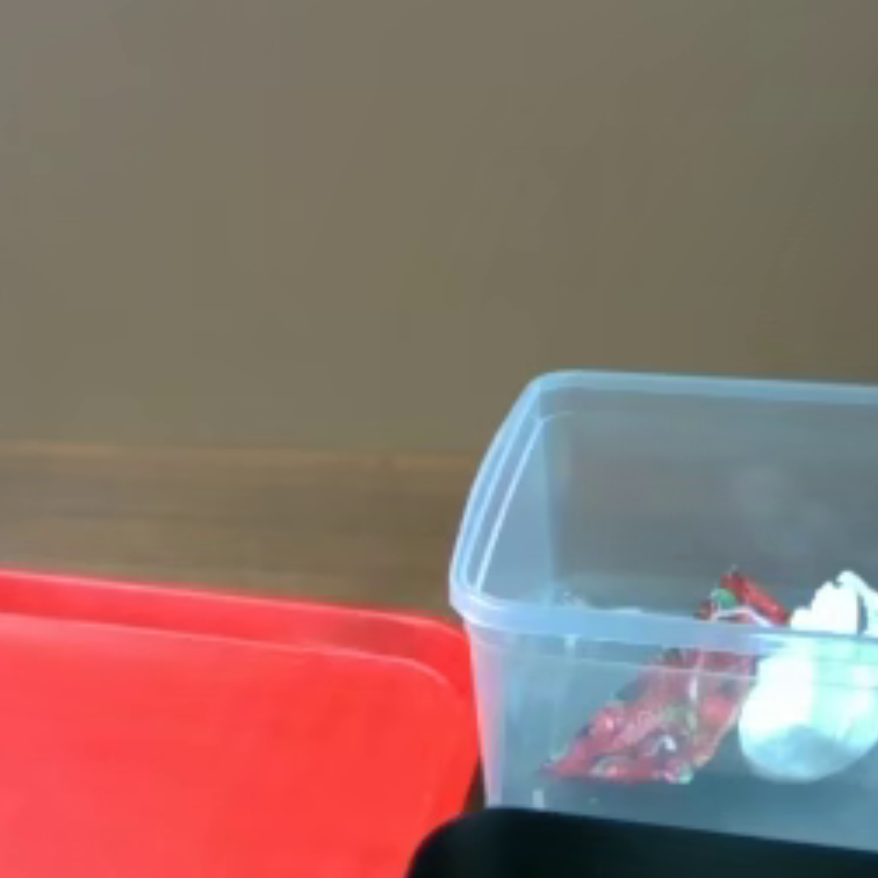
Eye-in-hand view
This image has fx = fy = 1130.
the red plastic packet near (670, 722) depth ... 29.9 centimeters
